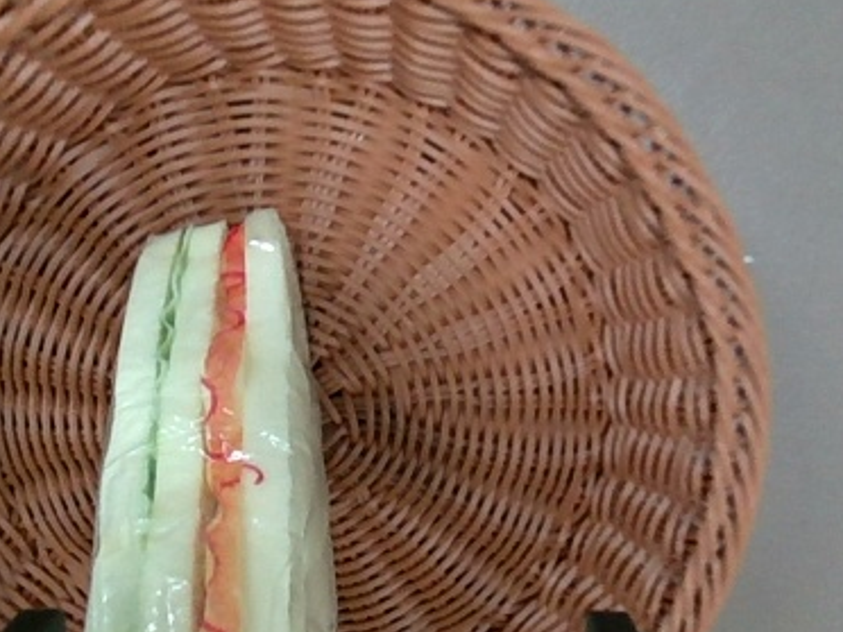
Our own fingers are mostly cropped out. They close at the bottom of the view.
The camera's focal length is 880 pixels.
sideways and up-down end effector shift to the sandwich at (209, 515): 1.4 in to the left and 0.0 in up
the sandwich at (209, 515) depth from viewpoint: 8.6 in
